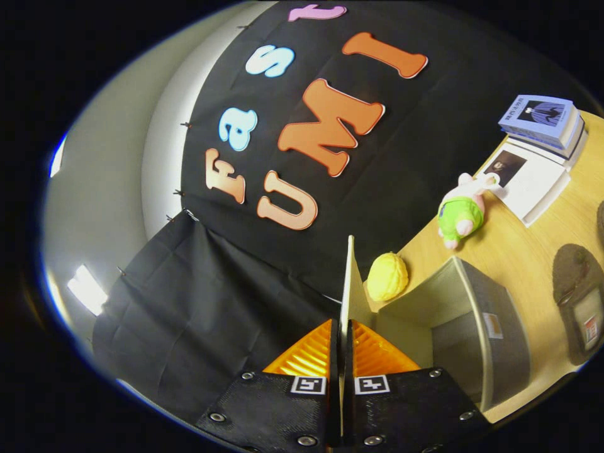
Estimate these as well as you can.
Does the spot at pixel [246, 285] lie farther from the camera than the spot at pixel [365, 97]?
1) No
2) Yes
2) Yes
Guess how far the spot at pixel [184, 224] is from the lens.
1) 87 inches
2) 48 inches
2) 48 inches
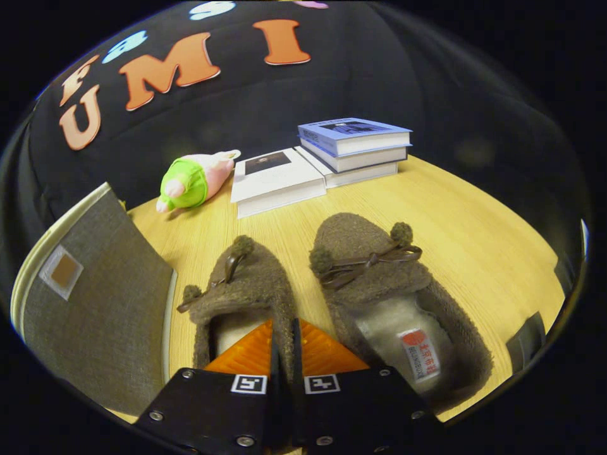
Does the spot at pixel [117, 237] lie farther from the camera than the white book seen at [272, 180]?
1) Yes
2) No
2) No
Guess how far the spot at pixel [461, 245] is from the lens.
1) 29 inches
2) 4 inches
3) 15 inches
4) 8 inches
4) 8 inches
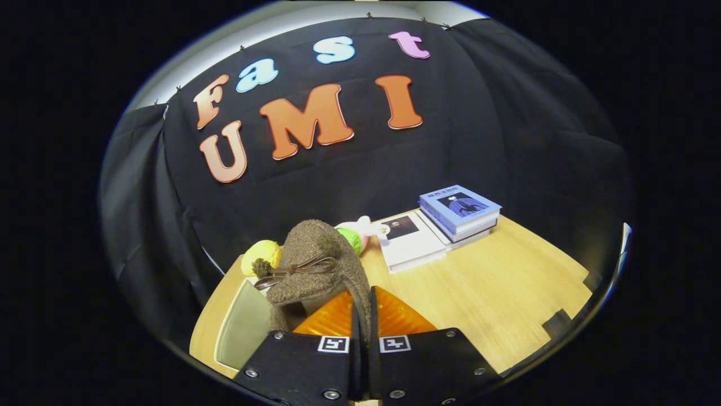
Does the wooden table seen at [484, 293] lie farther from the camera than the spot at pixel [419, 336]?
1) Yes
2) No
1) Yes
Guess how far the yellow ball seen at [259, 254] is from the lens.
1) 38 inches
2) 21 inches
2) 21 inches
